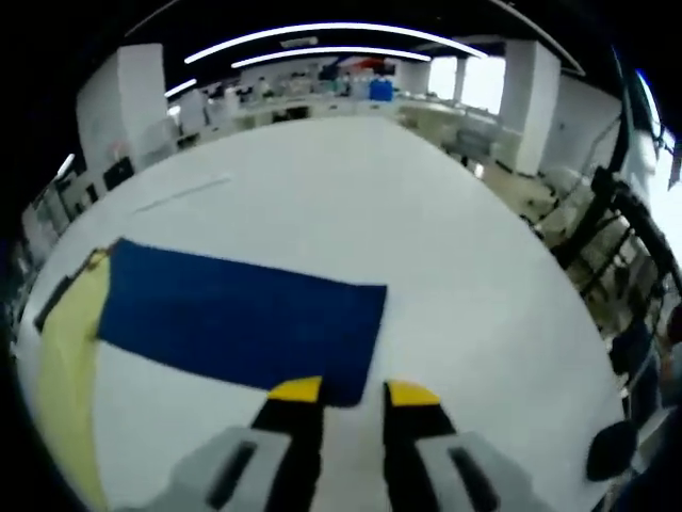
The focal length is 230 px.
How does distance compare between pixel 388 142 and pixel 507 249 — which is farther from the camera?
pixel 388 142

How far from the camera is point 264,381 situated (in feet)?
0.394

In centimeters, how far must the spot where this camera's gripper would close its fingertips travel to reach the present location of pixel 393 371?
1.6

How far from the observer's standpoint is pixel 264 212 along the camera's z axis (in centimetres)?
24.8

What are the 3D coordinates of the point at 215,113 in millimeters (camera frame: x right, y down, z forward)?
(-1339, -1641, 1474)

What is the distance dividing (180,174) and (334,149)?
42.7 centimetres

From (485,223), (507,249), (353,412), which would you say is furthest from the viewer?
(485,223)

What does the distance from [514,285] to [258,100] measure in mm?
5547

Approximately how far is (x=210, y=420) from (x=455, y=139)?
2684 mm

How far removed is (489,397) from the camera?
0.109 meters

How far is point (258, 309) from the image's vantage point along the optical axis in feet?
0.503

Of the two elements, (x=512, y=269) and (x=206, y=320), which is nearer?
(x=206, y=320)

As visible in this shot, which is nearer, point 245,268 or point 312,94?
point 245,268

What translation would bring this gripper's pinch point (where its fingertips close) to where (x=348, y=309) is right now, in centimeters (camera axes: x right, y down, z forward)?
(-1.2, -3.3, 2.6)

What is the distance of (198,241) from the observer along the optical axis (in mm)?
219

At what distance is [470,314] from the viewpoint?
0.152 m

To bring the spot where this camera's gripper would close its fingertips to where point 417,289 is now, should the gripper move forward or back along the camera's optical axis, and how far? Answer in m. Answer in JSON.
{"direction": "forward", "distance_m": 0.041}

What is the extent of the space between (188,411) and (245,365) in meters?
0.059

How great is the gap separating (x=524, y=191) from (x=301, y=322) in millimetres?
3351

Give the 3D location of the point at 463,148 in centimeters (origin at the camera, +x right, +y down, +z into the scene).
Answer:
(113.3, -129.9, 176.8)

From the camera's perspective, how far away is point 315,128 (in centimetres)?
59.1

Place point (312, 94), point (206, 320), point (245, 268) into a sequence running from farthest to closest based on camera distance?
point (312, 94) > point (245, 268) > point (206, 320)

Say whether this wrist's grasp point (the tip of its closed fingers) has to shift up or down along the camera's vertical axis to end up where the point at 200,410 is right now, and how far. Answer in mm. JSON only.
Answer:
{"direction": "down", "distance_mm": 31}

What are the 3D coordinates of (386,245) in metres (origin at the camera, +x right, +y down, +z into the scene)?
(0.033, -0.030, 0.203)

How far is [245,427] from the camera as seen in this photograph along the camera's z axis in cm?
10.1

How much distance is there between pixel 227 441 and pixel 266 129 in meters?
0.909

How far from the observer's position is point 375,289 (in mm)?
163
